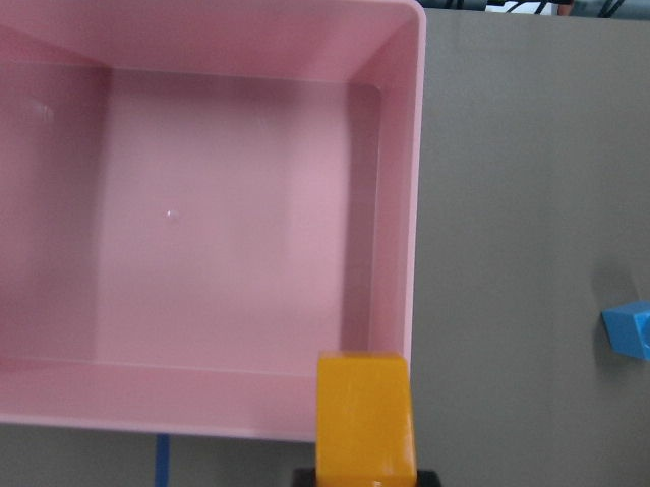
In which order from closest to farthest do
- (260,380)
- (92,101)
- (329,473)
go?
(329,473), (260,380), (92,101)

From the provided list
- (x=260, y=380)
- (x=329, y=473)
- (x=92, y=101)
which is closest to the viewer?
(x=329, y=473)

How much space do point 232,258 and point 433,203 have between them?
157mm

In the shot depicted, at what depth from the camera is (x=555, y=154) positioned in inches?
14.14

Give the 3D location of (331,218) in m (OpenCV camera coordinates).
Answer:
(0.005, -0.019, 0.351)

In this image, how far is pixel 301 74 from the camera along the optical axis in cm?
35.3

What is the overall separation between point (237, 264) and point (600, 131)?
0.296m

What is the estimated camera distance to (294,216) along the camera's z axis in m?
0.351

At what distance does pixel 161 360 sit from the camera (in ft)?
1.131

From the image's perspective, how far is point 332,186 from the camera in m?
0.353

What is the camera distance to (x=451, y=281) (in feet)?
1.154

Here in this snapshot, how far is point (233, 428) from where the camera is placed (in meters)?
0.249

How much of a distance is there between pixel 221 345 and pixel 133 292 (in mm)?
75

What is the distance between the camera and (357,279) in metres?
0.349

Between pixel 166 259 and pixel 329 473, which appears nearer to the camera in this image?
pixel 329 473

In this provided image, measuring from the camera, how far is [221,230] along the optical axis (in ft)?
1.150

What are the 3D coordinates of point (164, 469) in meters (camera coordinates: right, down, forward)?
(-0.116, 0.163, 0.341)

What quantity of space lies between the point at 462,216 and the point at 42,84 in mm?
334

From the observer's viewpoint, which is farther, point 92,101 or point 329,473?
point 92,101

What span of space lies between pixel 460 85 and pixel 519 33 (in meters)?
0.064

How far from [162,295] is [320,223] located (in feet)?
0.422

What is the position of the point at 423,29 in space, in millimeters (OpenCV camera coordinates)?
(54, -118, 259)

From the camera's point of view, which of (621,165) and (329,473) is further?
(621,165)
